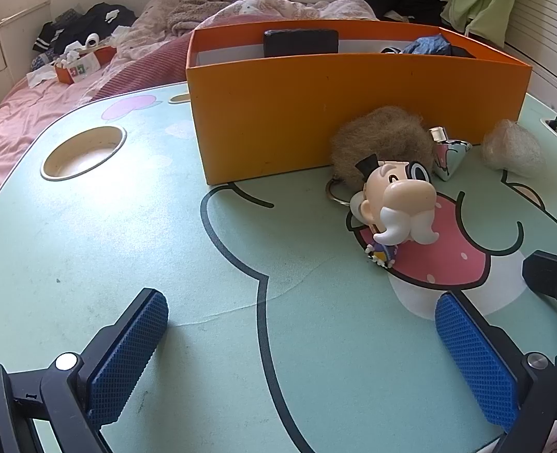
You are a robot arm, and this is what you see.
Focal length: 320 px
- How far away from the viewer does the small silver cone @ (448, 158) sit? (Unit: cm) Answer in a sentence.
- The z-distance from the camera to the small silver cone @ (448, 158) is 16.4cm.
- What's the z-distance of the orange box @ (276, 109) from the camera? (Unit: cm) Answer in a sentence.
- Relative to the camera, the orange box @ (276, 109) sits at a depth of 14.7cm.
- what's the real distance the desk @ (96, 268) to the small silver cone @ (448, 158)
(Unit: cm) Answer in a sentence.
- The real-world distance between the desk @ (96, 268) and the small silver cone @ (448, 158) is approximately 19.9cm.
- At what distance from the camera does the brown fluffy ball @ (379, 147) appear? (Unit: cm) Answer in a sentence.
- The depth of the brown fluffy ball @ (379, 147) is 14.0cm.
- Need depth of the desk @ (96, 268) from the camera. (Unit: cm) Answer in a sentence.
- From the viewpoint of this photo, the desk @ (96, 268) is 13.5cm away.
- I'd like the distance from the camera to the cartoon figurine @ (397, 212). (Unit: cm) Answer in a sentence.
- The depth at the cartoon figurine @ (397, 212) is 10.9cm.
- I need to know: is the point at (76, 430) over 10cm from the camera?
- no
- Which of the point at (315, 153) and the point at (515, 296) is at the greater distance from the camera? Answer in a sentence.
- From the camera's viewpoint, the farther of the point at (315, 153) and the point at (515, 296) is the point at (315, 153).
